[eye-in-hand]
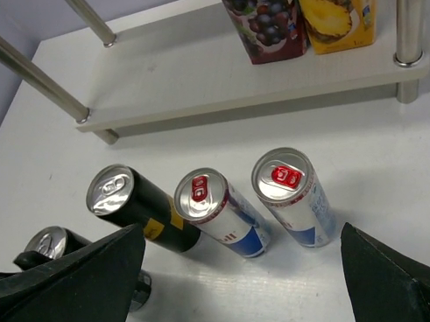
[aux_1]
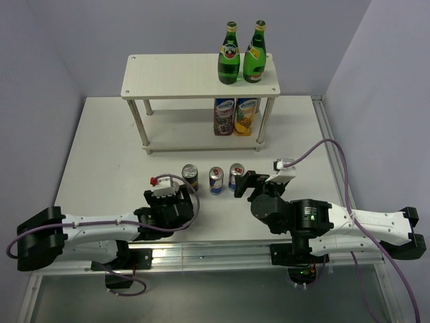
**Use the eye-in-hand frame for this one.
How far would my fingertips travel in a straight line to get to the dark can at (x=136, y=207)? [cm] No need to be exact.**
21 cm

